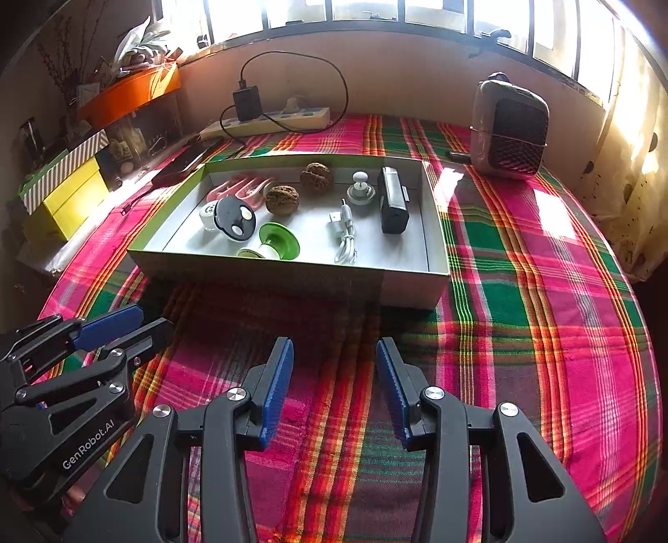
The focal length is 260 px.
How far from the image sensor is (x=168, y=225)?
21.0 centimetres

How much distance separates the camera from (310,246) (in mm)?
198

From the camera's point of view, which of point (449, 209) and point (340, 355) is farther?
point (449, 209)

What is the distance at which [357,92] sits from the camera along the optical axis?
0.422 metres

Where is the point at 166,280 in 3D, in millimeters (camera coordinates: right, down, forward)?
(-141, 1, 186)

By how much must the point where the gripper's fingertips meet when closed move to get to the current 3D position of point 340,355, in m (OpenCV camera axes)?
(0.004, 0.006, 0.014)

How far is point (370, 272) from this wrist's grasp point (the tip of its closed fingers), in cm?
4.6

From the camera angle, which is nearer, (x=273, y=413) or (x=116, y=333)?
(x=273, y=413)

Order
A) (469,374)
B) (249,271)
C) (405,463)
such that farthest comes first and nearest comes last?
(249,271) → (469,374) → (405,463)

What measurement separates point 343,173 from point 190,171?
0.239 metres

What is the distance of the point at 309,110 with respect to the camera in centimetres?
40.2

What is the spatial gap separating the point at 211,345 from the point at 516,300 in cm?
21.7

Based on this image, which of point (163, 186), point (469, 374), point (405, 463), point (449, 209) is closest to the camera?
point (405, 463)

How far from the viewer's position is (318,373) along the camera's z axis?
0.137 meters

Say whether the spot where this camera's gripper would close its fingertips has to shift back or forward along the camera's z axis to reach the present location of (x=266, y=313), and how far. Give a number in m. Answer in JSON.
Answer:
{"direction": "forward", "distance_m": 0.034}

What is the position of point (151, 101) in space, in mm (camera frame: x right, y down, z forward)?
(-382, -377, 338)

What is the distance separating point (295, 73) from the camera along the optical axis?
1.322 feet

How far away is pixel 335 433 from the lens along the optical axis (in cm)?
11.5

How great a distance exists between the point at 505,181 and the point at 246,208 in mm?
320

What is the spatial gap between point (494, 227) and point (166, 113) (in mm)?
681

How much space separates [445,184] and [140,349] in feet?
1.022

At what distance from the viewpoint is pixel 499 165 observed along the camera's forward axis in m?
0.251

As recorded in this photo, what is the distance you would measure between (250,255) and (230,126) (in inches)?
15.48

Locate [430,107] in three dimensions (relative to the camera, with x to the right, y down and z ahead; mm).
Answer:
(202, -355, 412)

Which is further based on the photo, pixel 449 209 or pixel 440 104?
pixel 440 104

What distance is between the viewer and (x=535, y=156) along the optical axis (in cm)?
22.9

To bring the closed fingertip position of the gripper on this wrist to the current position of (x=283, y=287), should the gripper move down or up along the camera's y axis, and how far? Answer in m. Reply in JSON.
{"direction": "up", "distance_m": 0.032}
